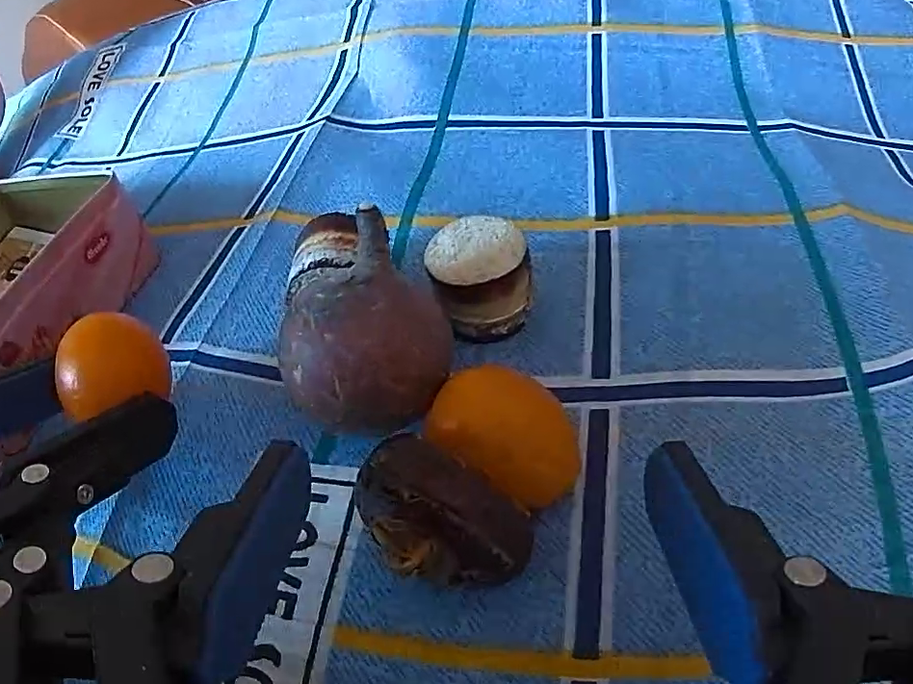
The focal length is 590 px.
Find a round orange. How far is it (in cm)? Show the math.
Location: (496, 419)
Endpoints: (445, 384), (577, 476)
Apparent size = √((577 - 445)² + (476 - 384)²) = 161 px
Physical size ≈ 3.9 cm
Distance from the camera = focal length · physical size / apparent size = 590 · 3.9 / 161 = 14.3 cm
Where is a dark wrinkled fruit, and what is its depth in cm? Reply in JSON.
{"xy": [437, 519], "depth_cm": 11.3}
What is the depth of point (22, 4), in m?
1.486
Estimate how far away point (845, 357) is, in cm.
15.3
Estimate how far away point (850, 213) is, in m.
0.198
